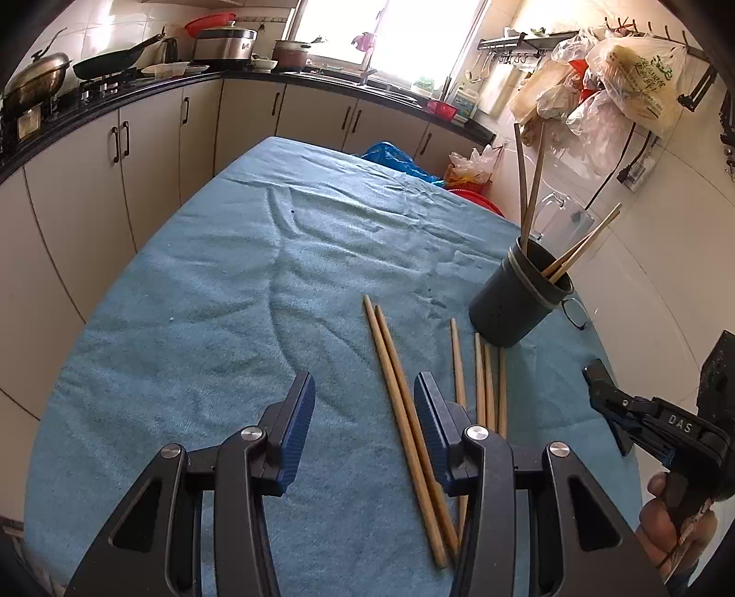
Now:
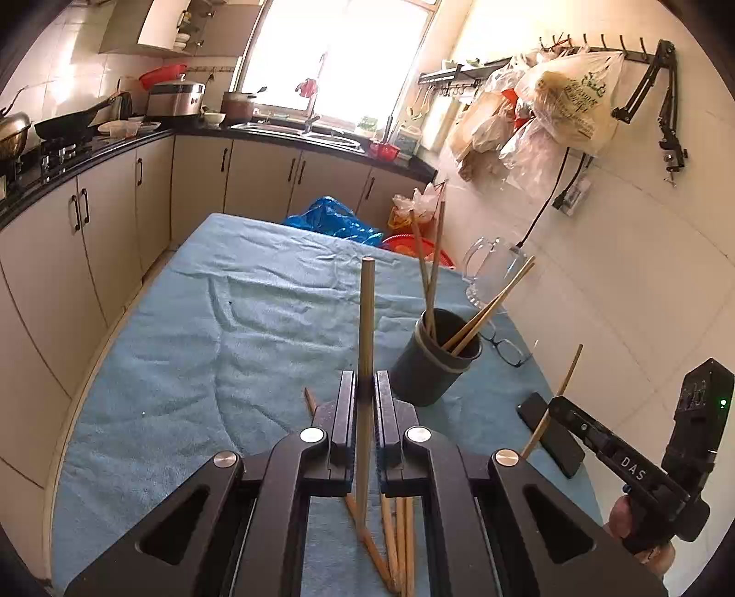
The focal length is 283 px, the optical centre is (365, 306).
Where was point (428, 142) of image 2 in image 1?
[486, 106]
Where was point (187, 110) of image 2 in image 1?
[238, 55]
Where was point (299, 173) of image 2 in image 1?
[354, 122]
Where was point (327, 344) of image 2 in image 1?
[402, 266]
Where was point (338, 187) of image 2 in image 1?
[394, 138]
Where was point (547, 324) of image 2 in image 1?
[604, 297]
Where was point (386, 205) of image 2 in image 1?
[441, 162]
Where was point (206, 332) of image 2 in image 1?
[263, 237]
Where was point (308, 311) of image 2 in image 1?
[380, 231]
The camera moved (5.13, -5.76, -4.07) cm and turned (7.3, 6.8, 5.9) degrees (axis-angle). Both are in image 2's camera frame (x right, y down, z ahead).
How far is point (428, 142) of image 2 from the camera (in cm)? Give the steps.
Match in image 1: (486, 106)
Lens distortion: too large to triangulate
Depth ≈ 143.0 cm
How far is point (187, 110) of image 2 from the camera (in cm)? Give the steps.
Match in image 1: (238, 55)
Lens distortion: too large to triangulate
Depth ≈ 97.2 cm
